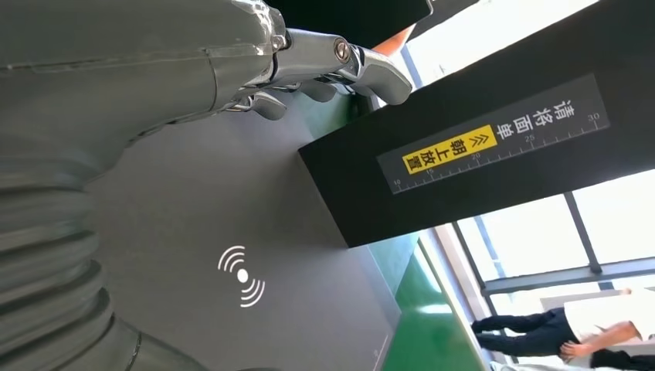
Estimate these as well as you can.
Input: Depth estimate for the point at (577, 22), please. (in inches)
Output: 10.4 inches
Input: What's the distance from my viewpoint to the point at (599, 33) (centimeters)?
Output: 26.1 centimeters
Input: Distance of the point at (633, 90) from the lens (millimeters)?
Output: 262 millimeters
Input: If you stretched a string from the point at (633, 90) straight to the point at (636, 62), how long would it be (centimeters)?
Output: 2.1 centimeters
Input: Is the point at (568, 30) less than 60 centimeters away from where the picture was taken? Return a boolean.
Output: true
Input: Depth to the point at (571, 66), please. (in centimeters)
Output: 27.4 centimeters
